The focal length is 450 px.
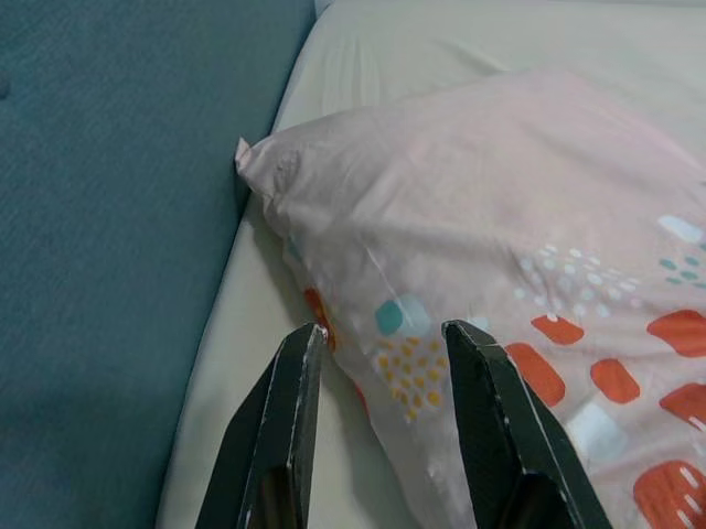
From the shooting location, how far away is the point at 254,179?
0.446m

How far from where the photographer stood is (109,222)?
0.281 metres

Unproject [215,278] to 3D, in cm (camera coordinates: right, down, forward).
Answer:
(-13.6, 1.2, 44.7)

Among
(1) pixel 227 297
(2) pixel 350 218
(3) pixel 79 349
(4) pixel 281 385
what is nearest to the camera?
(4) pixel 281 385

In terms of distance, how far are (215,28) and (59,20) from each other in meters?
0.187

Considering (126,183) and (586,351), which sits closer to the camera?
(586,351)

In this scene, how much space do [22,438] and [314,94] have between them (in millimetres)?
512

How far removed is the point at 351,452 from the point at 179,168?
25.9cm

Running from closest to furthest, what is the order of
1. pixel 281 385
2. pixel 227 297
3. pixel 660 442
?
pixel 281 385, pixel 660 442, pixel 227 297

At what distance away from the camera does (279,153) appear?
1.416 feet

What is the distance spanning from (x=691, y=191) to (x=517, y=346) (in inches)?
7.19

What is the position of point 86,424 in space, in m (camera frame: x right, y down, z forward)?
(-0.163, 0.096, 0.279)

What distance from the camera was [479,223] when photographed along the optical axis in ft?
0.969

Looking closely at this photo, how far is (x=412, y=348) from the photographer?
28.4 cm

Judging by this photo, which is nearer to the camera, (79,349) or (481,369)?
(481,369)

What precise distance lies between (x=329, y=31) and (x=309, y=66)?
97mm

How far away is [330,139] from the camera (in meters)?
0.395

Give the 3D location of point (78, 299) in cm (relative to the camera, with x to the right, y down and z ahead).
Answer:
(-15.8, 1.9, 26.2)

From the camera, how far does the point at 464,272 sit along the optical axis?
0.276 meters

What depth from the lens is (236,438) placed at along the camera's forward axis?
2.95 inches

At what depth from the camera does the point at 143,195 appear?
315mm

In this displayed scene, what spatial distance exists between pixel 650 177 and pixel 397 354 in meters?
0.223

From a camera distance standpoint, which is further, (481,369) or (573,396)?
(573,396)
